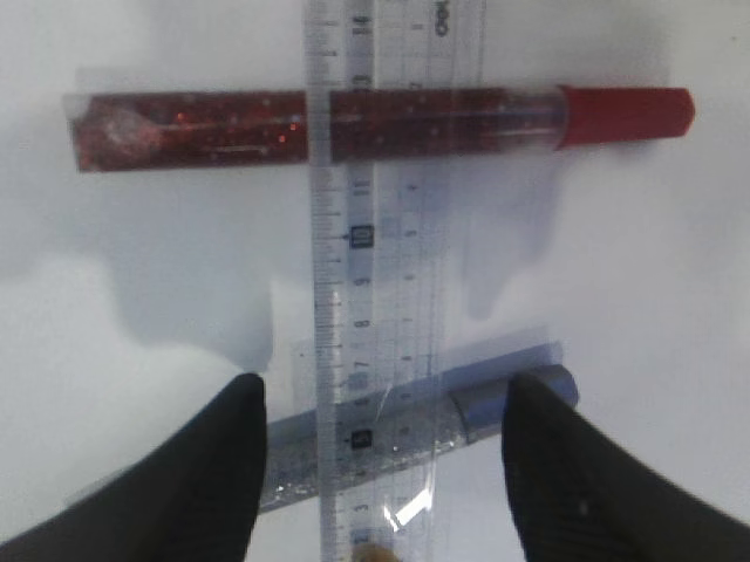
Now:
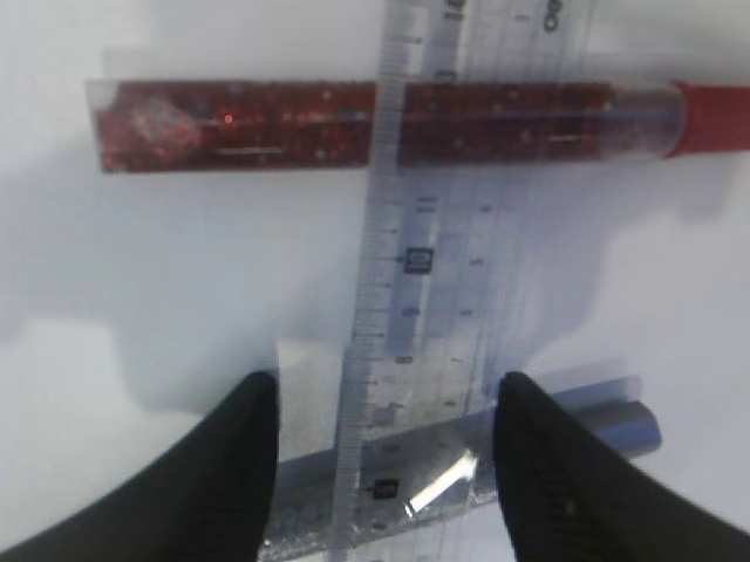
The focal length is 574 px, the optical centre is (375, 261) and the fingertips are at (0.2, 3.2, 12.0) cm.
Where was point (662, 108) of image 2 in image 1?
[549, 108]
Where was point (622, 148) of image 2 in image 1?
[517, 142]
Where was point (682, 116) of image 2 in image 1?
[566, 115]
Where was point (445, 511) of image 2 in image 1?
[416, 457]
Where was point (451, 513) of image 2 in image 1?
[422, 459]
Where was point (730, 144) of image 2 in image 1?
[609, 137]
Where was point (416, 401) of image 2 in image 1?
[377, 358]
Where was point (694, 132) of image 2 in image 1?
[577, 129]
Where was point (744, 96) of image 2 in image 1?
[617, 96]
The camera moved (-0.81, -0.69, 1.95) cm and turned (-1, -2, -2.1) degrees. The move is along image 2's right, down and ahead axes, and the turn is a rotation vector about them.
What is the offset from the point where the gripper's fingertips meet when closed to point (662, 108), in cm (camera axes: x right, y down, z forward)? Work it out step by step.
Match in image 1: (549, 108)
Lens distortion: small
Corrected for the turn = (549, 108) rotated by (1, 2, 2.1) degrees = (578, 102)
Parallax in x = 578 - 662 = -84 px
Pixels from centre = 578 - 375 = 203 px
Depth = (focal length * move right - pixels from centre * move ahead) / parallax = (574 * (-0.81) - 203 * 1.95) / (-84) = (-464.94 - 395.85) / (-84) = -860.79 / (-84) = 10.2 cm
Right of the camera = (x - centre x) * depth / focal length = (662 - 375) * 10.2 / 574 = 5.1 cm
Down from the camera = (y - centre y) * depth / focal length = (108 - 261) * 10.2 / 574 = -2.7 cm
Offset = (right, down, depth) - fingertips = (5.1, -2.7, 10.2) - (0.2, 3.2, 12.0) = (4.9, -5.9, -1.8) cm
Between the fingers? no
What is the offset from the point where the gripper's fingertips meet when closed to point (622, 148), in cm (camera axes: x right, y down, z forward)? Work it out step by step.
Match in image 1: (517, 142)
Lens distortion: small
Corrected for the turn = (517, 142) rotated by (1, 2, 2.1) degrees = (544, 136)
Parallax in x = 544 - 622 = -78 px
Pixels from centre = 544 - 375 = 169 px
Depth = (focal length * move right - pixels from centre * move ahead) / parallax = (574 * (-0.81) - 169 * 1.95) / (-78) = (-464.94 - 329.55) / (-78) = -794.49 / (-78) = 10.2 cm
Right of the camera = (x - centre x) * depth / focal length = (622 - 375) * 10.2 / 574 = 4.4 cm
Down from the camera = (y - centre y) * depth / focal length = (148 - 261) * 10.2 / 574 = -2.0 cm
Offset = (right, down, depth) - fingertips = (4.4, -2.0, 10.2) - (0.2, 3.2, 12.0) = (4.2, -5.2, -1.8) cm
Between the fingers? no
